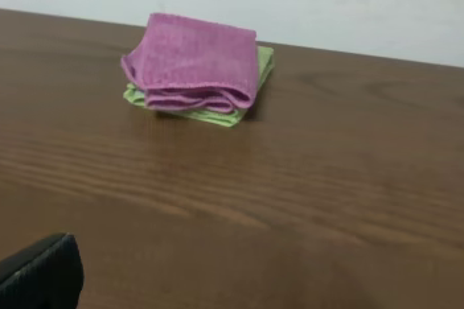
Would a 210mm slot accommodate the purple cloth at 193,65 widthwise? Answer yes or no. Yes
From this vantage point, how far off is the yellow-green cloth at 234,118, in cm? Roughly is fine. 44cm
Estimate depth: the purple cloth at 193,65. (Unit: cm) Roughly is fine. 42cm
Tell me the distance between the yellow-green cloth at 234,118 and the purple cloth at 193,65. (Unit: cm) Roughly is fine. 7cm
